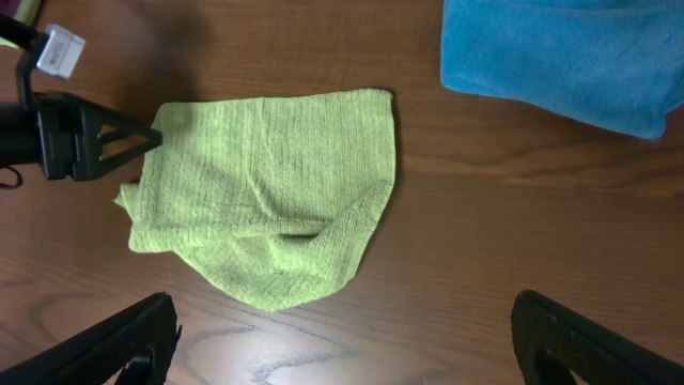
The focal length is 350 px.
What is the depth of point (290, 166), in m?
0.38
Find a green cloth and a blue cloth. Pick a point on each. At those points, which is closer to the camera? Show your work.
Green cloth: at (260, 196), depth ≈ 37.3 cm
Blue cloth: at (578, 57), depth ≈ 28.0 cm
Compare the depths: 28.0 < 37.3
Closer to the camera: blue cloth
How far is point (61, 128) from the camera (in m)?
0.30
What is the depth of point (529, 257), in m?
0.32
